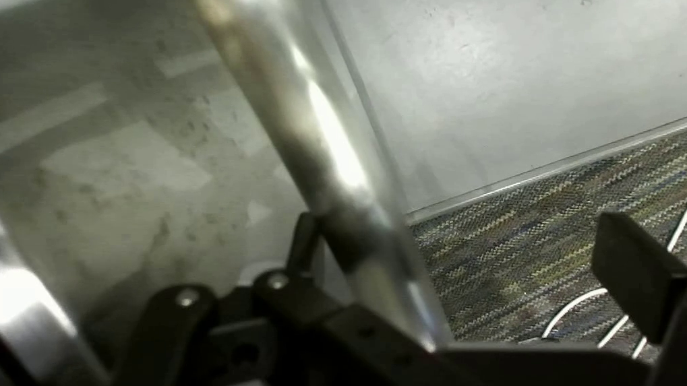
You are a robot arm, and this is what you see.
Depth of the surface at (505, 155) minus depth of the surface at (319, 221)?
(A) 0.80 m (B) 0.41 m
=> (A)
Pick the nearer of the surface at (300, 285) and the surface at (441, 127).
(A) the surface at (300, 285) (B) the surface at (441, 127)
=> (A)
What's the depth of the surface at (479, 160) in this frame?
(A) 0.29 m (B) 0.16 m (C) 0.94 m (D) 0.52 m
=> (C)
What is the Euclidean distance between the surface at (505, 155) and the surface at (441, 127)?
(A) 0.08 m (B) 0.14 m
=> (B)
Estimate depth: the surface at (548, 44).
(A) 0.84 m (B) 1.82 m (C) 0.39 m (D) 0.18 m
=> (A)
What's the range from the camera to the surface at (36, 320)?
(A) 0.10 m (B) 0.18 m
=> (A)
